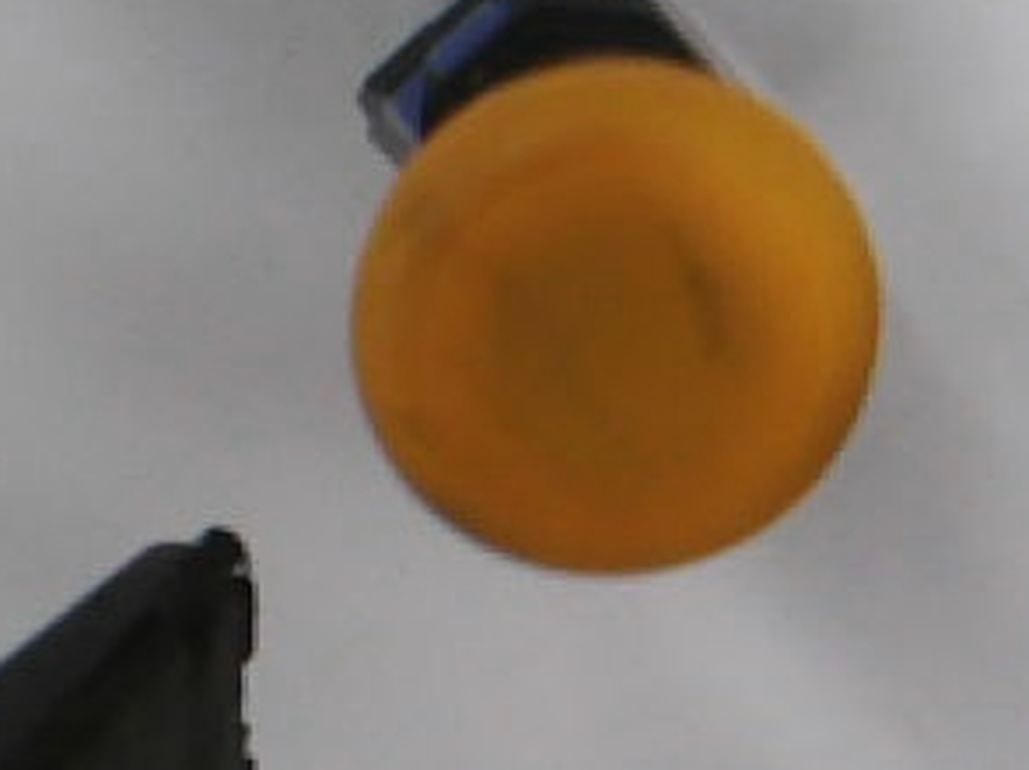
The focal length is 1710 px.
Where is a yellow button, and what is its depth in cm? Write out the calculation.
Location: (621, 288)
Opposite edges: (386, 202), (846, 432)
Span in the image = √((846 - 386)² + (432 - 202)²) = 514 px
Actual span ≈ 3.7 cm
Distance from the camera = focal length · actual span / span in the image = 1710 · 3.7 / 514 = 12.3 cm
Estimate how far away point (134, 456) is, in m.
0.198
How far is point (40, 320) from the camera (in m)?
0.192
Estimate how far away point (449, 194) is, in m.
0.119
